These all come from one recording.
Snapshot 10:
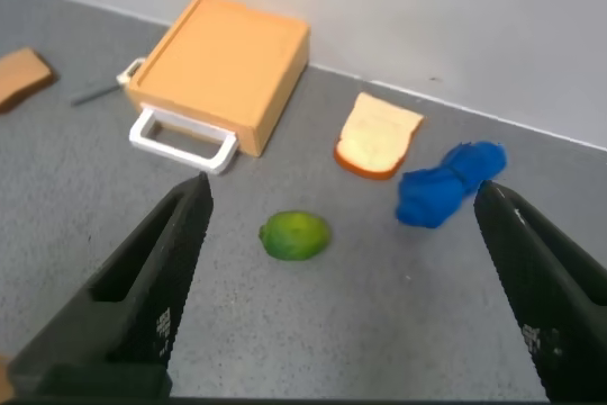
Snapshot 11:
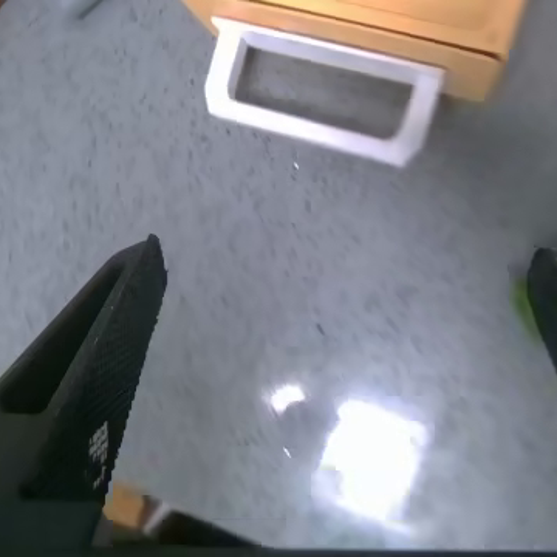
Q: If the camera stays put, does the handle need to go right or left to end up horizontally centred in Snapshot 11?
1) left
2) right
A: 1) left
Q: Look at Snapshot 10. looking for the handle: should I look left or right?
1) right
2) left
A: 2) left
